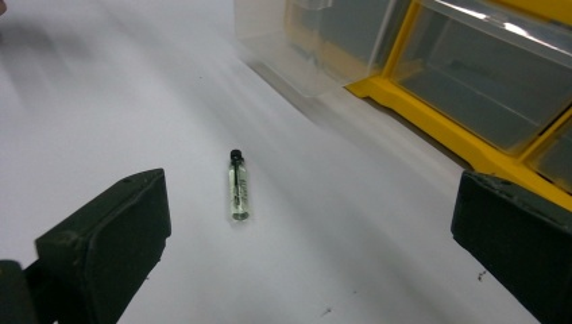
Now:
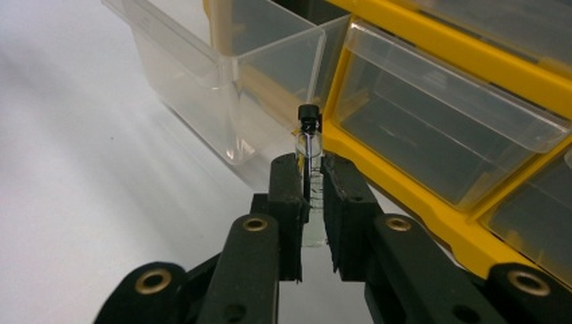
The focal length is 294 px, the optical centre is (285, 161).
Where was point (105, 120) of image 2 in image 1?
[195, 65]
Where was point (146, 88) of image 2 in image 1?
[227, 47]
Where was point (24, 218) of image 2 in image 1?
[136, 119]
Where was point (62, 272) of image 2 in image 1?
[165, 156]
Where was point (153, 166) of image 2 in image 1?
[233, 99]
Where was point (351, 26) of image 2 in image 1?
out of view
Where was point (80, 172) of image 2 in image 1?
[176, 95]
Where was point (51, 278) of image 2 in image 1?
[157, 159]
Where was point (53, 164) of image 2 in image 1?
[155, 88]
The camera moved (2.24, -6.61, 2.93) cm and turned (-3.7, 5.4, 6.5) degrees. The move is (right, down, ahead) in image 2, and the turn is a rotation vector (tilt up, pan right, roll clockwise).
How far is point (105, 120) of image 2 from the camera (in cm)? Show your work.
In image 1: (195, 65)
Lens distortion: small
With the camera's turn undone = (195, 65) rotated by (3.7, -5.4, -6.5) degrees = (149, 53)
Parallax in y = 53 − 120 = -67 px
Pixels from centre = 53 − 161 = -108 px
Depth = (focal length × move down − pixels from centre × move ahead) ÷ parallax = (294 × (-6.61) − (-108) × 2.93) ÷ (-67) = (-1943.34 − (-316.44)) ÷ (-67) = -1626.9 ÷ (-67) = 24.3 cm
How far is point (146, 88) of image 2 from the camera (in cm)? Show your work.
In image 1: (227, 47)
Lens distortion: small
With the camera's turn undone = (227, 47) rotated by (3.7, -5.4, -6.5) degrees = (181, 31)
Parallax in y = 31 − 88 = -57 px
Pixels from centre = 31 − 161 = -130 px
Depth = (focal length × move down − pixels from centre × move ahead) ÷ parallax = (294 × (-6.61) − (-130) × 2.93) ÷ (-57) = (-1943.34 − (-380.9)) ÷ (-57) = -1562.44 ÷ (-57) = 27.4 cm
